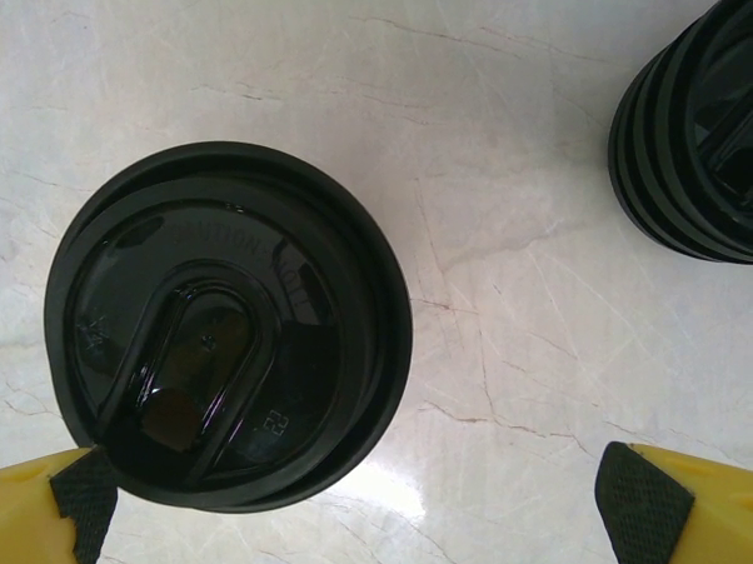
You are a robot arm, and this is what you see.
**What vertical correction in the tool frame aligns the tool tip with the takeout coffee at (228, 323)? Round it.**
Shift 2 centimetres up.

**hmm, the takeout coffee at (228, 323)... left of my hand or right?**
Left, as far as I can tell.

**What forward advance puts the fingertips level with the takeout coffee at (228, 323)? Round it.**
That'd be 2 centimetres.

